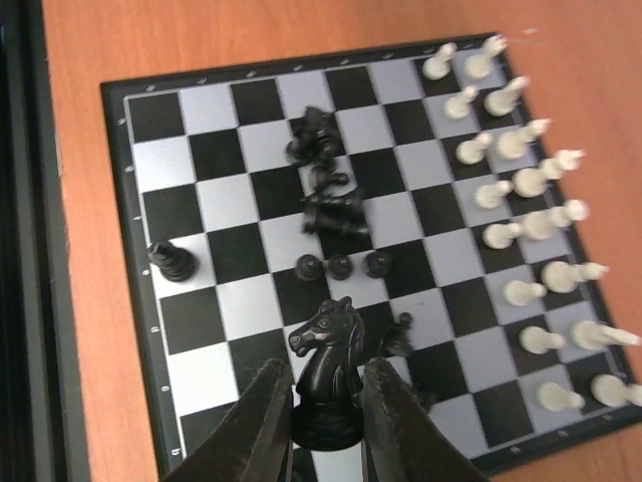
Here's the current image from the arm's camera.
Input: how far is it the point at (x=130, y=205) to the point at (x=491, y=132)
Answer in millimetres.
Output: roughly 237 mm
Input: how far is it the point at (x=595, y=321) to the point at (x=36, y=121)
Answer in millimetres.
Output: roughly 382 mm
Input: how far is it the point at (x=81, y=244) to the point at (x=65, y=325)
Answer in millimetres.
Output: roughly 51 mm
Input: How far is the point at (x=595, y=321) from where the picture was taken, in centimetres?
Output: Its depth is about 24.4 cm.
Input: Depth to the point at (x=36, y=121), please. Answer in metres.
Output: Depth: 0.255 m.
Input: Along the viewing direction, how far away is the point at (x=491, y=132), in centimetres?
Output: Depth: 26.8 cm.
